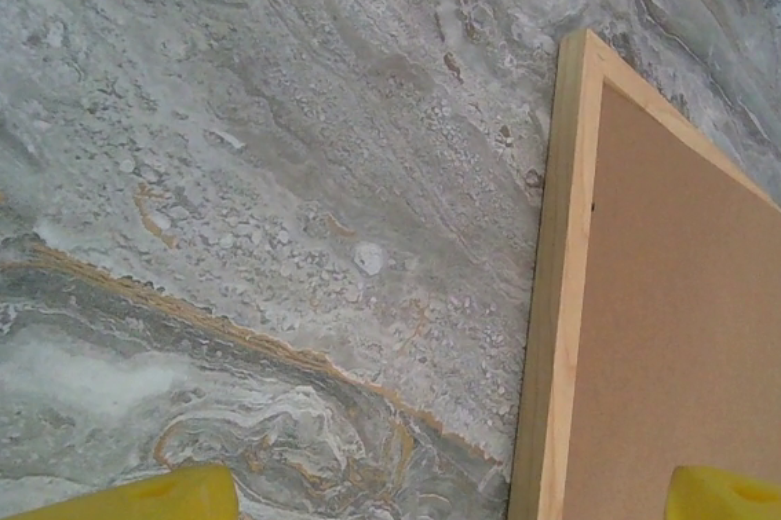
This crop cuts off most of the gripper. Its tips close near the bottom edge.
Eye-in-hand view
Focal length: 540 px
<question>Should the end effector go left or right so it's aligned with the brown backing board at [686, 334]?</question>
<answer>right</answer>
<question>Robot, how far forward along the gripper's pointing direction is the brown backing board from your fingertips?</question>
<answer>about 17.2 centimeters</answer>
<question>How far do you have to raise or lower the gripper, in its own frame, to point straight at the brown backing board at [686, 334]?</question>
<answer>down 6.6 centimeters</answer>
